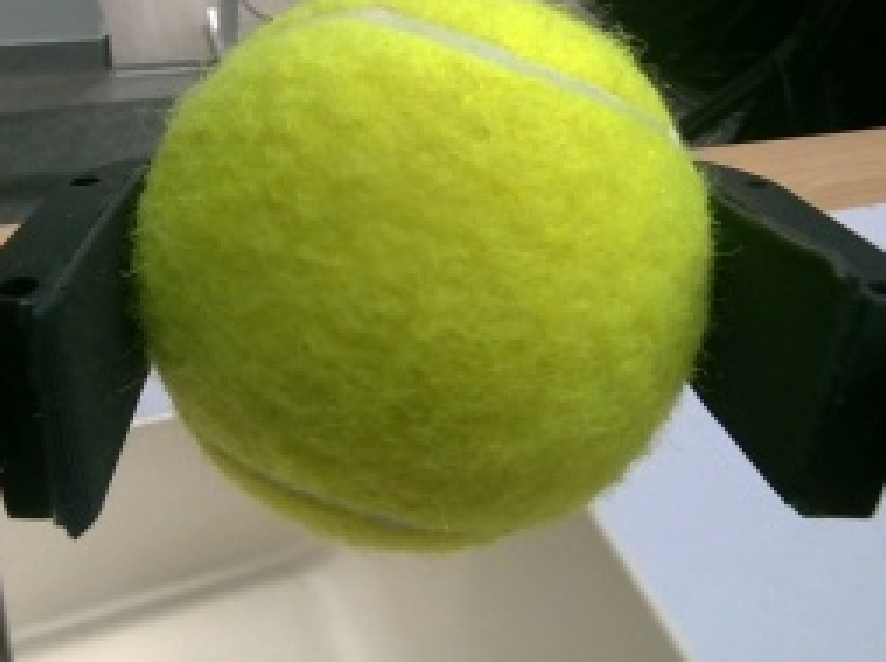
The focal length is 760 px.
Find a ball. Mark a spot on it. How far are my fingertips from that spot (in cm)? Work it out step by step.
Where the fingertips would meet: pixel (393, 243), depth ≈ 10.8 cm
Ball: pixel (425, 250), depth ≈ 7.6 cm
Ahead = object depth − fingertip depth = 7.6 − 10.8 = -3.2 cm
Right of the fingertips ≈ 0.2 cm
Down from the fingertips ≈ 0.2 cm
Straight-line distance = √(ahead² + right² + down²) = √((-3.2)² + 0.2² + 0.2²) = 3.2 cm
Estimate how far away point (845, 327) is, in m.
0.08
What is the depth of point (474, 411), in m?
0.08
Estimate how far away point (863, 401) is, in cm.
7.9
